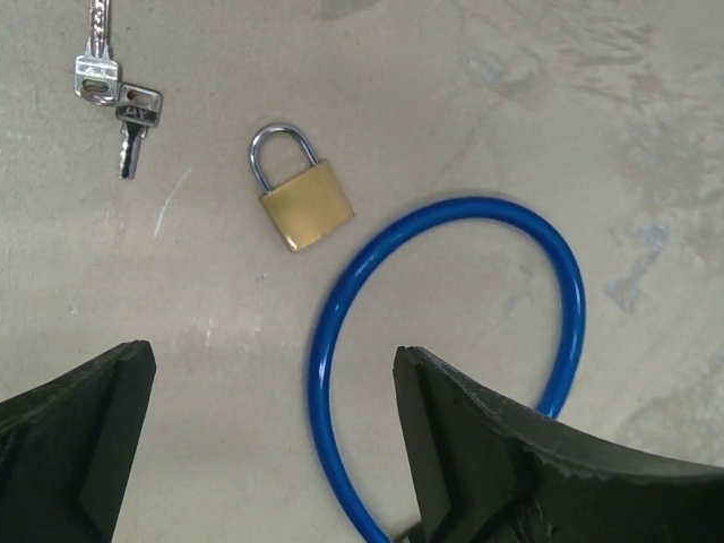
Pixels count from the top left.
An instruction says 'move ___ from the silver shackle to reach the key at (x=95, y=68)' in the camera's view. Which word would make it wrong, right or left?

Right

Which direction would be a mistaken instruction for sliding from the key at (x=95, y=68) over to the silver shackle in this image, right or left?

Left

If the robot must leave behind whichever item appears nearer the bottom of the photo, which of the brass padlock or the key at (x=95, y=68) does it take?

The key

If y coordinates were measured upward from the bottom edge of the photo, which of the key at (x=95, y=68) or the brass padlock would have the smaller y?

The brass padlock

